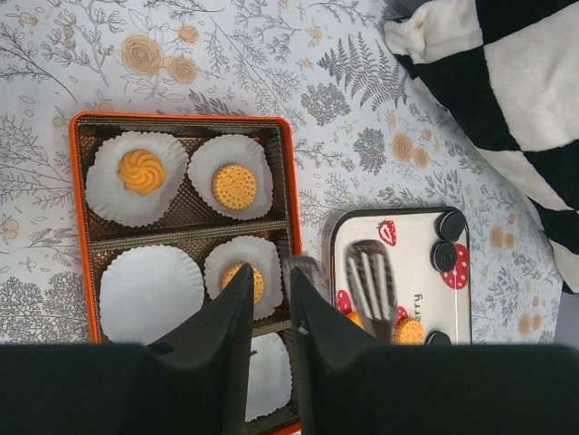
(1) Gripper's leading side when heading for the orange swirl cookie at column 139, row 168, camera view: left or right?
Solution: left
(2) If you had to nudge the orange swirl cookie into the gripper's reach, which direction, right or left, in the camera frame would you nudge it?
Solution: right
